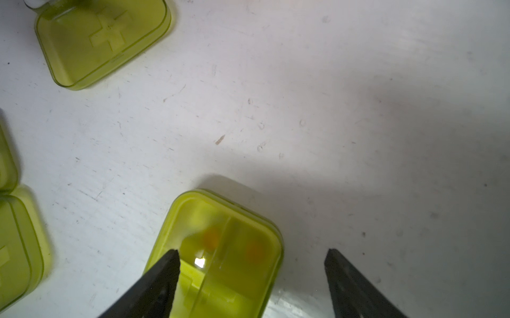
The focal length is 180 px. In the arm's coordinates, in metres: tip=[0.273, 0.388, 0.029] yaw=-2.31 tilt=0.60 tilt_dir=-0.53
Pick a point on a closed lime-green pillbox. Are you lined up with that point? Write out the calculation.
Closed lime-green pillbox: at (221, 256)
Spot straight below the gripper: (255, 257)
Offset right in the picture ≈ -0.019 m
Offset up in the picture ≈ 0.000 m
Picture right, in the arm's axes = (cos(yaw), sin(yaw)) = (cos(-2.31), sin(-2.31)) = (-0.674, -0.739)
Picture up, in the arm's axes = (-sin(yaw), cos(yaw)) = (0.739, -0.674)
Move = offset right * picture right + offset up * picture up = -0.019 * (-0.674, -0.739) + 0.000 * (0.739, -0.674) = (0.013, 0.014) m
Target = tip + move = (0.273, 0.388) + (0.013, 0.014) = (0.286, 0.402) m
Length of the move = sqrt(0.013^2 + 0.014^2) = 0.019 m
Lined up (within 0.02 m)? 0.019 < 0.02, so yes
